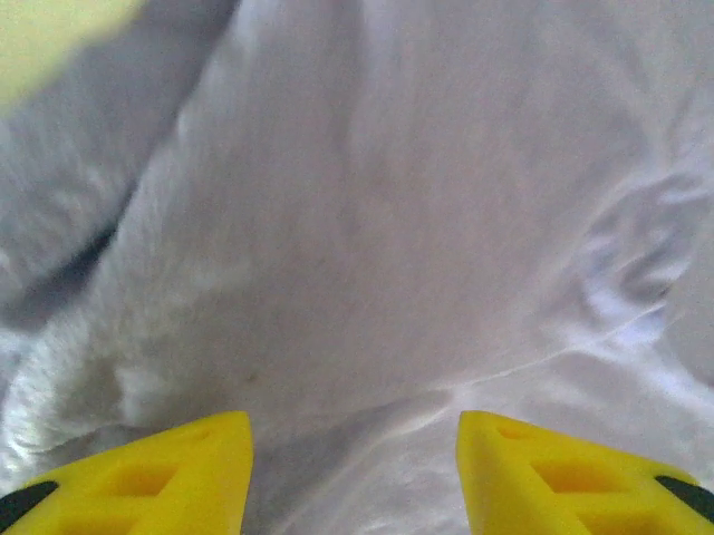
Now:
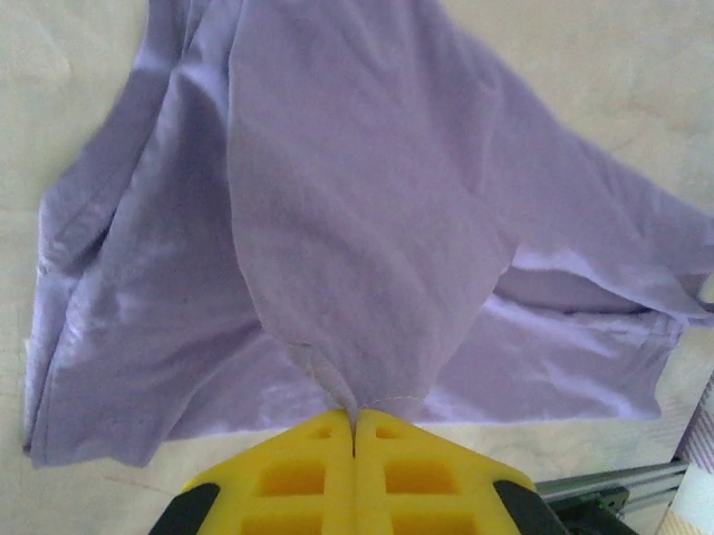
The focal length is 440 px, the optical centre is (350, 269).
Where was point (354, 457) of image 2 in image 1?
on the gripper
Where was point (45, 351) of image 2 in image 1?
out of view
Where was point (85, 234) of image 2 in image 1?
[63, 233]
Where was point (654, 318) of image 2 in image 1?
out of view
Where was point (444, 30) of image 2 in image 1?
out of view
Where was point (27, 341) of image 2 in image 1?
out of view
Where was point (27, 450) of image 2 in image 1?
out of view
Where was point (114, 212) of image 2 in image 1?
[131, 190]
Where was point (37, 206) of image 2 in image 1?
out of view
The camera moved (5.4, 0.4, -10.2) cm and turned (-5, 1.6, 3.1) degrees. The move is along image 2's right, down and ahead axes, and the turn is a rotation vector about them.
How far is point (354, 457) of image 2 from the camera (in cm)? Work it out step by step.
In image 1: it moves with the camera, so can't triangulate
Depth by eye ≈ 7.1 cm
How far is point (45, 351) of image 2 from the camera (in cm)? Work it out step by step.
In image 1: out of view, so can't triangulate
Depth by eye ≈ 18.7 cm
